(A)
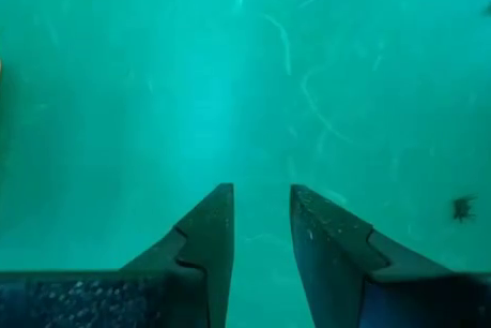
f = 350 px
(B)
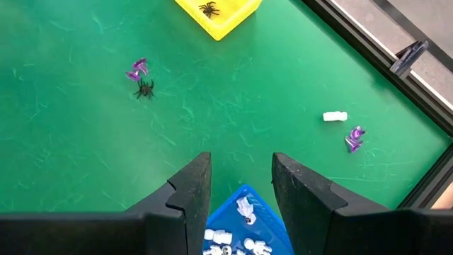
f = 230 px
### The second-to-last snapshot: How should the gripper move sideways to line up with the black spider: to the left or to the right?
right

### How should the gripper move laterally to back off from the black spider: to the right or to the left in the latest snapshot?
right

